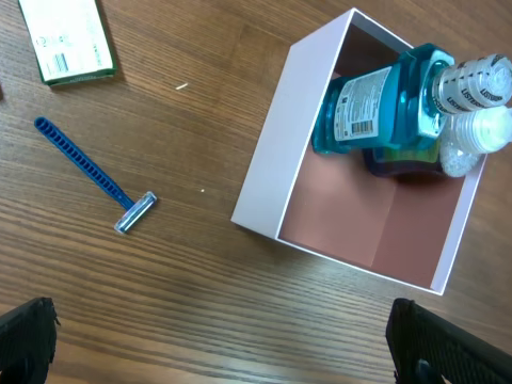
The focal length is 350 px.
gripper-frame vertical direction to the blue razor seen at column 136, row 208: Down.
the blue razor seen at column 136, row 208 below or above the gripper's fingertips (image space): Above.
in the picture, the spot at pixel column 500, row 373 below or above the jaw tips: Below.
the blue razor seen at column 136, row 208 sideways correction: Left 8cm.
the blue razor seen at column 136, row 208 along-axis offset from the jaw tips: 19cm.
